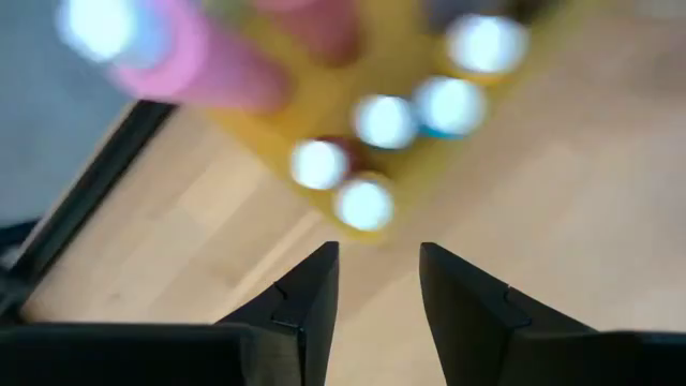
<question>Could you estimate how far the point at 549,57 is from the camera?
(A) 51.9 centimeters
(B) 12.2 centimeters
(C) 25.2 centimeters</question>
<answer>C</answer>
<question>please estimate depth for the point at 356,251
(A) 29.9 centimeters
(B) 62.7 centimeters
(C) 14.2 centimeters
(D) 131.7 centimeters</question>
<answer>A</answer>
<question>I want to know how far the bottle caps seen at 364,202 is from the point at 403,262.
(A) 6.9 centimeters
(B) 12.5 centimeters
(C) 3.8 centimeters
(D) 22.8 centimeters</question>
<answer>B</answer>
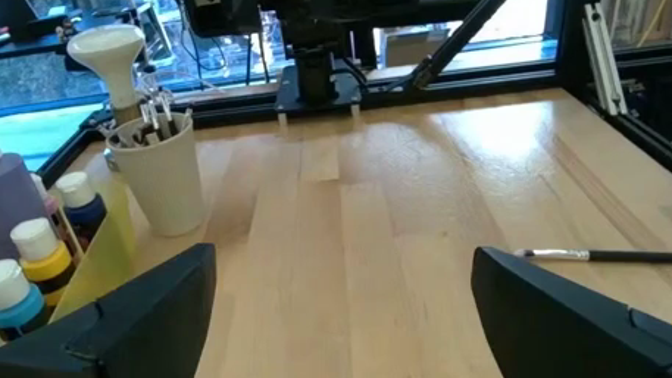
<question>Could you estimate how far the point at 590,119 is from the camera?
(A) 37.1 centimeters
(B) 22.5 centimeters
(C) 13.7 centimeters
(D) 61.1 centimeters</question>
<answer>D</answer>
<question>please estimate depth for the point at 522,124
(A) 42.6 centimeters
(B) 61.9 centimeters</question>
<answer>B</answer>
<question>I want to know how far the point at 31,302 is from the grey-beige cup seen at 165,175.
(A) 10.1 centimeters
(B) 16.9 centimeters
(C) 28.1 centimeters
(D) 6.1 centimeters</question>
<answer>B</answer>
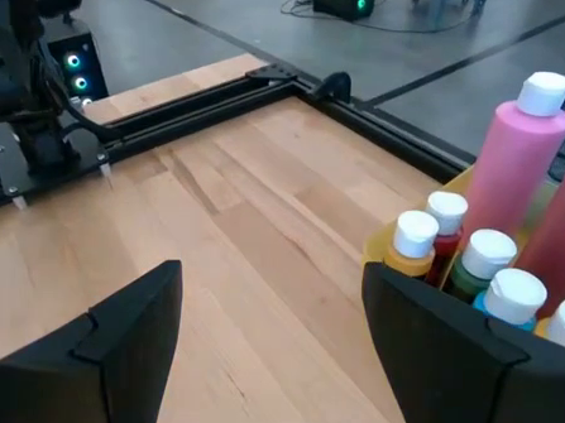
<question>Could you estimate how far the bottles seen at 518,186 is from the camera?
(A) 34.2 centimeters
(B) 5.1 centimeters
(C) 18.2 centimeters
(D) 9.7 centimeters</question>
<answer>A</answer>
<question>please estimate depth for the point at 558,288
(A) 18.6 centimeters
(B) 32.5 centimeters</question>
<answer>B</answer>
<question>I want to know how far the bottles seen at 518,186 is from the point at 135,57.
(A) 522.1 centimeters
(B) 178.4 centimeters
(C) 305.2 centimeters</question>
<answer>C</answer>
